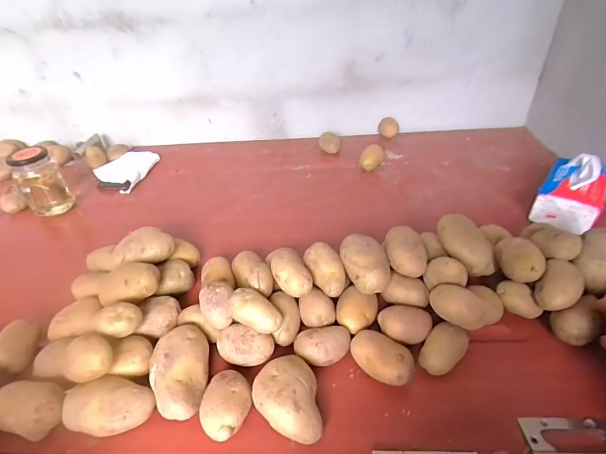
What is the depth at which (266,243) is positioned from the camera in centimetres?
63.4

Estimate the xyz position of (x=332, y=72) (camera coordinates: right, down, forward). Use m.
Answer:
(0.071, -0.373, 0.890)

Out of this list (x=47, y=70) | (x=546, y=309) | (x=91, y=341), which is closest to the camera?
(x=91, y=341)

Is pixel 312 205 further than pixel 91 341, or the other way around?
pixel 312 205

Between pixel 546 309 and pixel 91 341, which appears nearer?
pixel 91 341

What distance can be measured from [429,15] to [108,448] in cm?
94.5

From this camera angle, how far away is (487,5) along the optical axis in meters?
0.773

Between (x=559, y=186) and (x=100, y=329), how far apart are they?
72.7 cm

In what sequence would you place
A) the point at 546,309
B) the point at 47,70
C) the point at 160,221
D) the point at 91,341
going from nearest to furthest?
the point at 91,341 → the point at 546,309 → the point at 160,221 → the point at 47,70

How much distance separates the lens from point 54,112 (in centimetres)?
96.0

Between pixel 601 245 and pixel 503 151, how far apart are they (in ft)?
1.437

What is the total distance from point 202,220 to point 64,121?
1.806 ft

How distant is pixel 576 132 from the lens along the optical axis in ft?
2.430

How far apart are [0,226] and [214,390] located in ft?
2.128

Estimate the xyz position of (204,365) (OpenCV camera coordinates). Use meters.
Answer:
(-0.116, 0.164, 0.434)

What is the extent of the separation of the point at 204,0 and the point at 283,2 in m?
0.174

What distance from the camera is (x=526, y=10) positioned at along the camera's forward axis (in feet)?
2.513

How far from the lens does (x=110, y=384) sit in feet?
1.346

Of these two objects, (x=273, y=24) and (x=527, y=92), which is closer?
(x=273, y=24)

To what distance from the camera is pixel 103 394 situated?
40.1 centimetres

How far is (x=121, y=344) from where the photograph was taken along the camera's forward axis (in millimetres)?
446

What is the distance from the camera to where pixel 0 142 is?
96.8 centimetres

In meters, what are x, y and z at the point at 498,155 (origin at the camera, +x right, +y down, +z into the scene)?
(0.452, -0.165, 0.850)
